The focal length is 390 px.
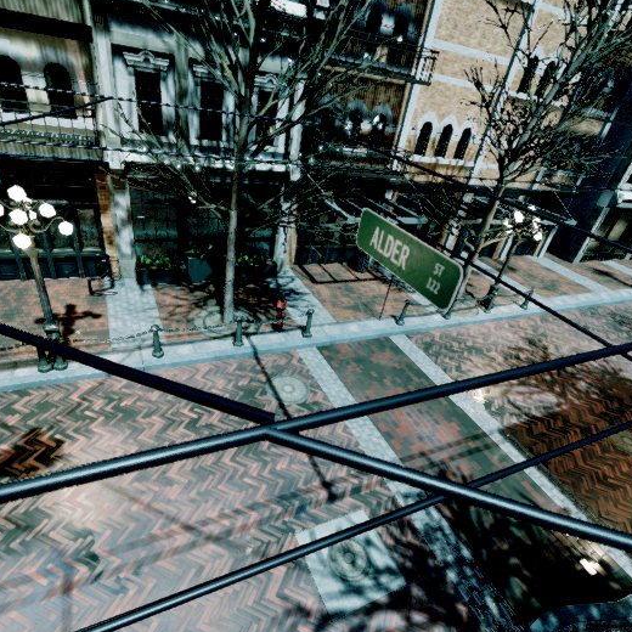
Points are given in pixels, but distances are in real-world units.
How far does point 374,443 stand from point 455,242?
12803mm

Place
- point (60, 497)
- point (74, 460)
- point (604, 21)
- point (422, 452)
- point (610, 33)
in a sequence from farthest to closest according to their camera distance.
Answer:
point (610, 33), point (604, 21), point (422, 452), point (74, 460), point (60, 497)

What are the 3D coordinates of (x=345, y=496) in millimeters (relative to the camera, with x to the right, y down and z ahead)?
(546, 3336, 6944)

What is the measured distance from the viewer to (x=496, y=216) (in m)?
14.8

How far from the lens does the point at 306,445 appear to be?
27.2 inches

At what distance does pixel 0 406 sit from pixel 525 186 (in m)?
20.6

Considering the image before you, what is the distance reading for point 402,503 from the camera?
7007 mm

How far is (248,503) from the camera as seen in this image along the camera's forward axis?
6.50m

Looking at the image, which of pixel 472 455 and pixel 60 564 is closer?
pixel 60 564

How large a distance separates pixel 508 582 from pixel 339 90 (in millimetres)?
13153

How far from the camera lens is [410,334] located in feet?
40.7

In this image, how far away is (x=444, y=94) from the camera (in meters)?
14.1

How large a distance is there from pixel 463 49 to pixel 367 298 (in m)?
8.70

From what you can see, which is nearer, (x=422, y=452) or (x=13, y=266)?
(x=422, y=452)

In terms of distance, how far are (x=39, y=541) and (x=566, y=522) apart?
7217mm

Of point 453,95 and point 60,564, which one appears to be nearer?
point 60,564

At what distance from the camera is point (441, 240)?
58.4 ft

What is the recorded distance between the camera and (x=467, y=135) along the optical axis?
15.7 metres

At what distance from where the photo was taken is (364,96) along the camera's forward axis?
12.9 meters

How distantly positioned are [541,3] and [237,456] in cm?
1709

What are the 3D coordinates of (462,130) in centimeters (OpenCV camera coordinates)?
(547, -687, 1525)

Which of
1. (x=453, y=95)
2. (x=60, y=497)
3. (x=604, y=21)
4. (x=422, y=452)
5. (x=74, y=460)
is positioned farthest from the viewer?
(x=453, y=95)

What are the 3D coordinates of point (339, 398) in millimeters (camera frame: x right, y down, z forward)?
(565, 1995, 9235)
